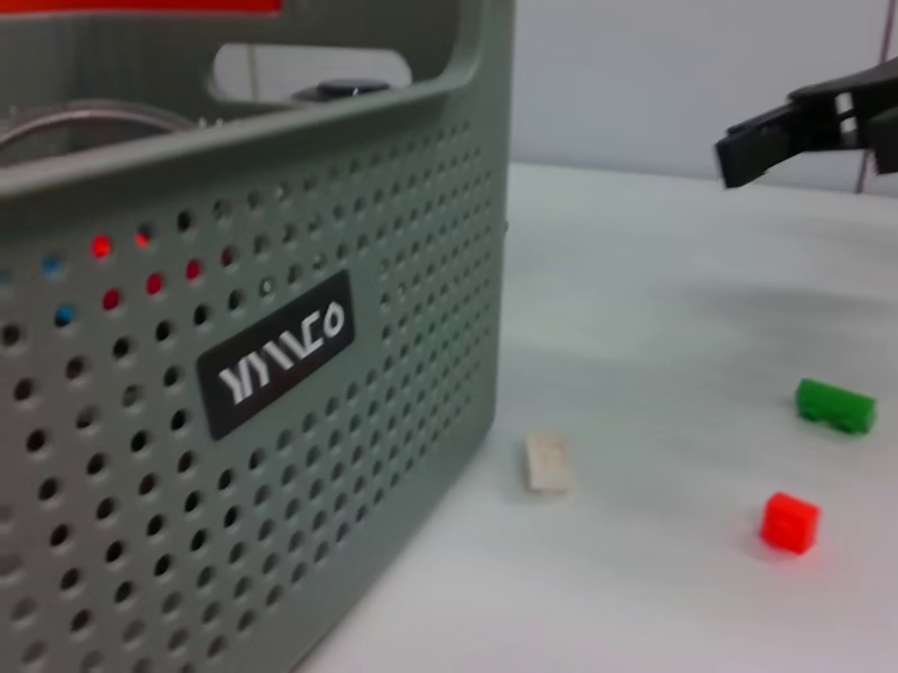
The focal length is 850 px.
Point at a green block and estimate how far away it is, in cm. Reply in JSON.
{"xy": [831, 405], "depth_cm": 38.0}
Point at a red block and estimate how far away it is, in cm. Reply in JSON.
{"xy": [790, 518], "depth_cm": 30.0}
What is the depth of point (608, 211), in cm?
73.6
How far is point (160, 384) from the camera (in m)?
0.17
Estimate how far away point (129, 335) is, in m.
0.17
